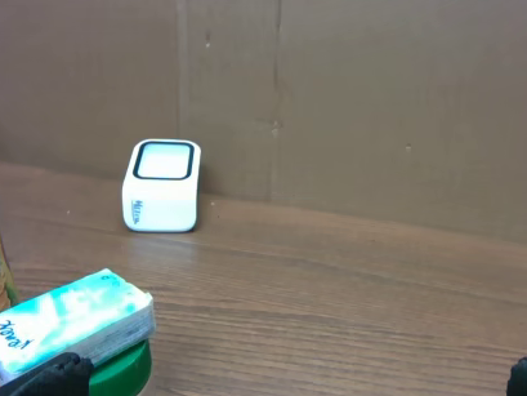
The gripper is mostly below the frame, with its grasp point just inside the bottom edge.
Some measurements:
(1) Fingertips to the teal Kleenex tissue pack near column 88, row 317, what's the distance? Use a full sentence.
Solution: The teal Kleenex tissue pack near column 88, row 317 is located 168 millimetres from the end effector's fingertips.
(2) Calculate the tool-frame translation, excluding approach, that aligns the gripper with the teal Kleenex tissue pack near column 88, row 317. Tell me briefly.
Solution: You'd move 116 millimetres to the left and 63 millimetres down.
